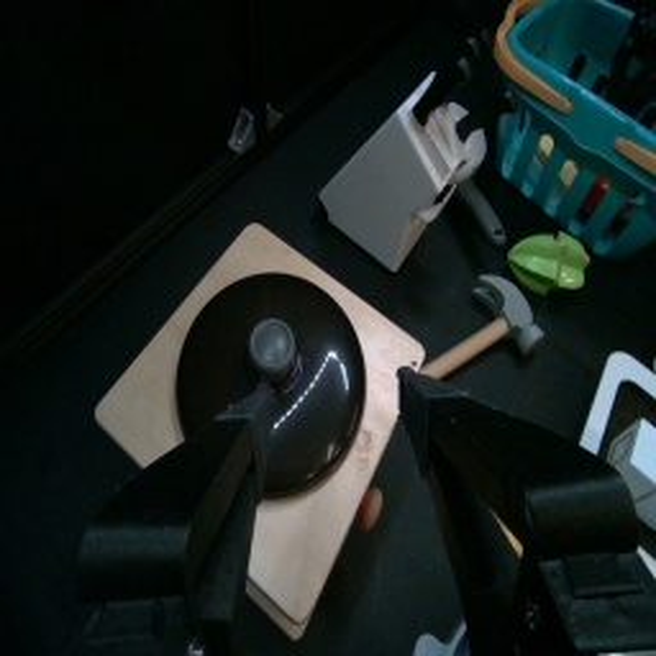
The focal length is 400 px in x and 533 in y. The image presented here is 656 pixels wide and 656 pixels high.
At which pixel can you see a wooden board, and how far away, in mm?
(147, 408), 245 mm

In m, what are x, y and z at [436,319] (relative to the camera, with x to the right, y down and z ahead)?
(0.123, -0.010, 0.459)

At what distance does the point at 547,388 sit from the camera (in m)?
0.434

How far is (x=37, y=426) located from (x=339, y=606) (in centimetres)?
30.7

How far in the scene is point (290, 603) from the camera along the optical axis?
20.7cm

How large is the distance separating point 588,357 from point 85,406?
0.538m

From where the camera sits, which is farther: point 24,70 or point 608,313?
point 608,313

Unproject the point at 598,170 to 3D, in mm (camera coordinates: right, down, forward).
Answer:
(316, -142, 467)

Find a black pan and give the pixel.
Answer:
[272, 380]

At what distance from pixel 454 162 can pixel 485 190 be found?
7.82 inches

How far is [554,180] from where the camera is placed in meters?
0.513

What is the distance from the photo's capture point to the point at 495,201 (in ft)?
1.796

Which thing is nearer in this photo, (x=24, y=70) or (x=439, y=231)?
(x=24, y=70)

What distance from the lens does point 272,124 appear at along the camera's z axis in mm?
538

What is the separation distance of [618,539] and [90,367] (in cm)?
44.4

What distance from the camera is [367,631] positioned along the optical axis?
32.8cm

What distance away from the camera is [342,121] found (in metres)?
0.585

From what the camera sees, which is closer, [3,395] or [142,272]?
[3,395]

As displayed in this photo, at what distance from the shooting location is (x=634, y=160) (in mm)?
426
